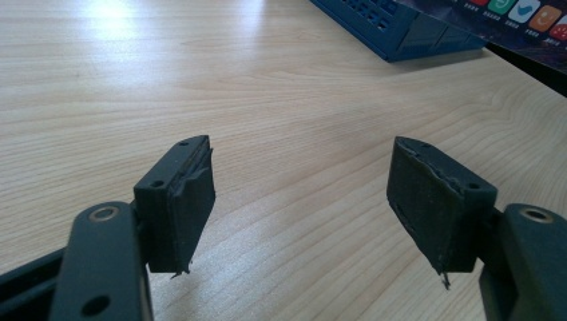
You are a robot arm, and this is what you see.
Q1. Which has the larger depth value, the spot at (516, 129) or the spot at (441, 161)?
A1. The spot at (516, 129).

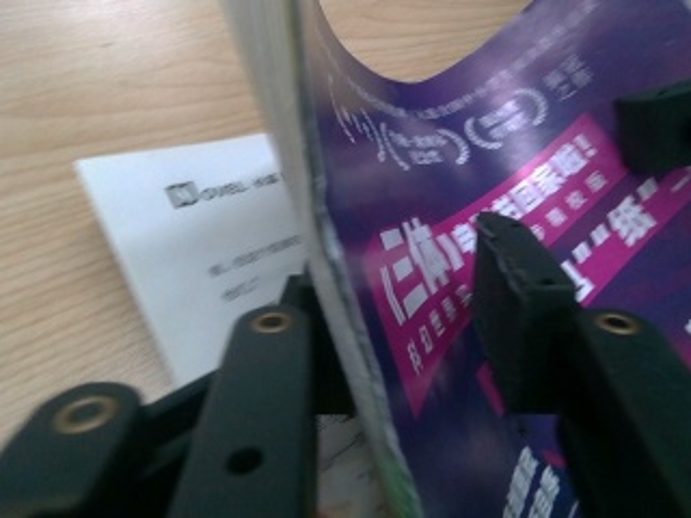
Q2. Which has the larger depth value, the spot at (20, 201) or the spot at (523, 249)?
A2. The spot at (20, 201).

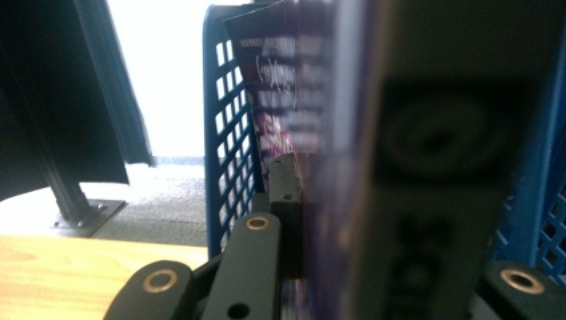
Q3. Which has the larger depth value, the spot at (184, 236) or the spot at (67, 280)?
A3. The spot at (184, 236).

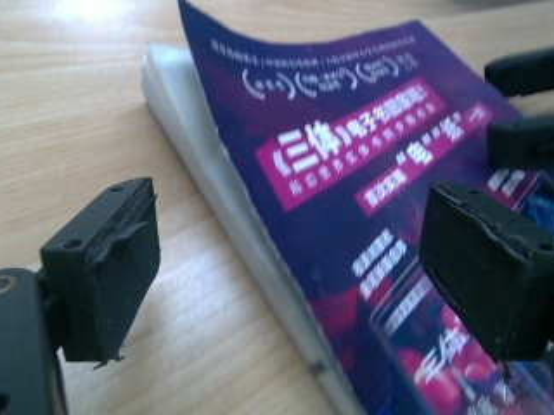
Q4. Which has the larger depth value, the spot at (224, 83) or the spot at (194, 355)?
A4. The spot at (224, 83).

